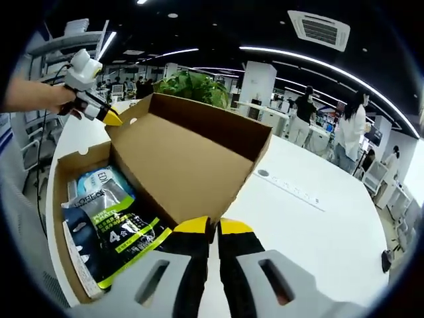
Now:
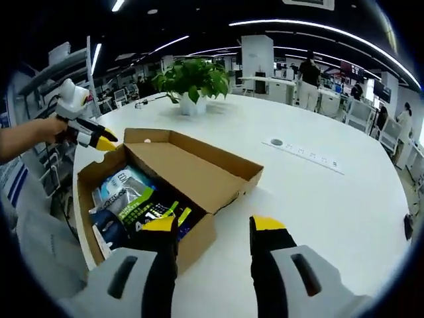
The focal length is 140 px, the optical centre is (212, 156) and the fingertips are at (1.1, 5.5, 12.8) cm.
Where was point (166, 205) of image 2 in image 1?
[145, 220]
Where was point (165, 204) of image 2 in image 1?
[144, 218]
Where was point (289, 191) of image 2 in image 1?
[269, 222]
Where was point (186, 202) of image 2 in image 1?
[167, 221]
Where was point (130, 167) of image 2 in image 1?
[112, 169]
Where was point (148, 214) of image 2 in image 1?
[125, 225]
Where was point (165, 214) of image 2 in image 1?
[145, 229]
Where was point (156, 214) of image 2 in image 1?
[134, 227]
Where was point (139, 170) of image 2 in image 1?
[121, 174]
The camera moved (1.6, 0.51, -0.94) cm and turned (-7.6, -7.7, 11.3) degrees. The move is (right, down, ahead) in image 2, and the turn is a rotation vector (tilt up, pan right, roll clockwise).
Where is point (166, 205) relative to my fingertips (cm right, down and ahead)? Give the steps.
Match in image 1: (145, 220)
Lens distortion: too large to triangulate
Depth by eye: about 18.0 cm
Right of the camera: about -6.5 cm
Down from the camera: about 6.9 cm
From the fingertips = (right, down, depth) - fingertips = (-6.5, 6.9, 18.0) - (1.1, 5.5, 12.8) = (-7.6, 1.4, 5.2) cm
Between the fingers? no
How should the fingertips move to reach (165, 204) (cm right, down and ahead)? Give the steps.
Match in image 1: (144, 218)
Lens distortion: too large to triangulate
Depth by eye: about 18.2 cm
Right of the camera: about -6.7 cm
Down from the camera: about 6.8 cm
From the fingertips = (right, down, depth) - fingertips = (-6.7, 6.8, 18.2) - (1.1, 5.5, 12.8) = (-7.8, 1.3, 5.4) cm
Between the fingers? no
